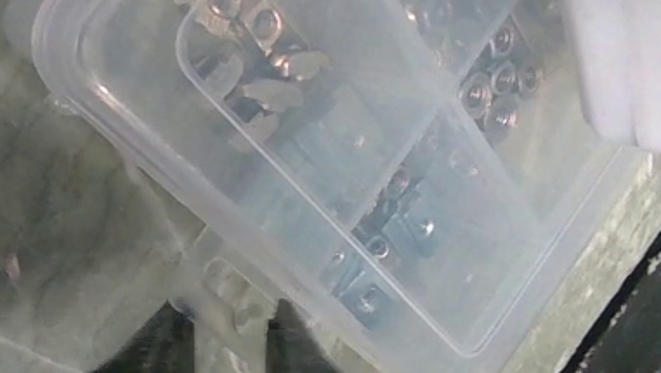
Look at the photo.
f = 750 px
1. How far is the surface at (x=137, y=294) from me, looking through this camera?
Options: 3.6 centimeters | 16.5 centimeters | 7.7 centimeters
16.5 centimeters
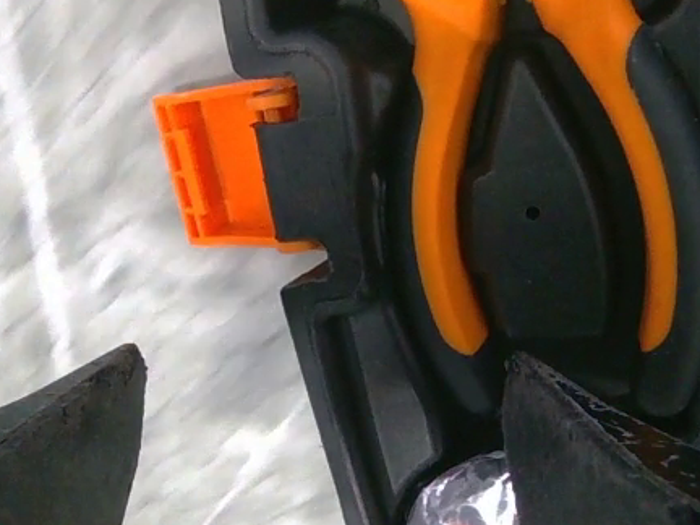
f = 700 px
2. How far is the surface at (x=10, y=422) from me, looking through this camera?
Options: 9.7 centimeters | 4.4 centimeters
9.7 centimeters
